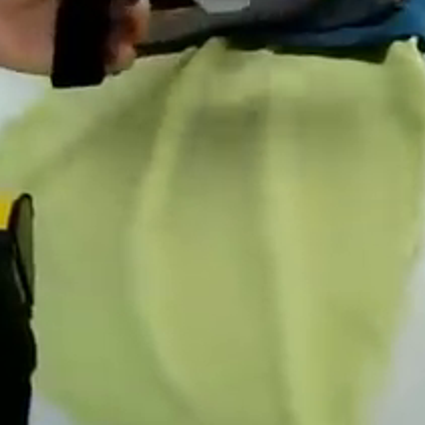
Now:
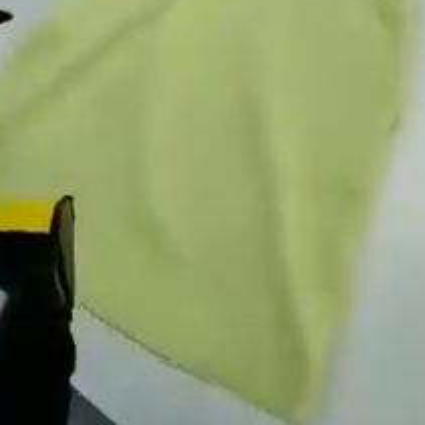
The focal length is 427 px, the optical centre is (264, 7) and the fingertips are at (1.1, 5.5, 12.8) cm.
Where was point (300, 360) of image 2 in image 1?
out of view
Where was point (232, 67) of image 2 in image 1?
[234, 174]
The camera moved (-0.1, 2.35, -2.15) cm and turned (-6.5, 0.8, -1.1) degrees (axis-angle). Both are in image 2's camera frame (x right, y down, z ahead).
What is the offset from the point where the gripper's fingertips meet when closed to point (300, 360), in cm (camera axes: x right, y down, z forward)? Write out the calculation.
In image 1: out of view, so can't triangulate
Depth ≈ 10.4 cm
Right of the camera ≈ 1.2 cm
Down from the camera ≈ 11.6 cm
Offset = (right, down, depth) − fingertips = (1.2, 11.6, 10.4) − (1.1, 5.5, 12.8) = (0.1, 6.1, -2.4) cm
If I closed now, would that point be between the fingertips? no
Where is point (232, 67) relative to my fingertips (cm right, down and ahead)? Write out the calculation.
In image 1: (234, 174)
Lens distortion: too large to triangulate
Depth ≈ 22.5 cm
Right of the camera = (x − centre x) × depth / focal length = (232 − 264) × 22.5 / 427 = -1.7 cm
Down from the camera = (y − centre y) × depth / focal length = (67 − 7) × 22.5 / 427 = 3.2 cm
Offset = (right, down, depth) − fingertips = (-1.7, 3.2, 22.5) − (1.1, 5.5, 12.8) = (-2.8, -2.3, 9.7) cm
If I closed now, would that point be between the fingertips? no
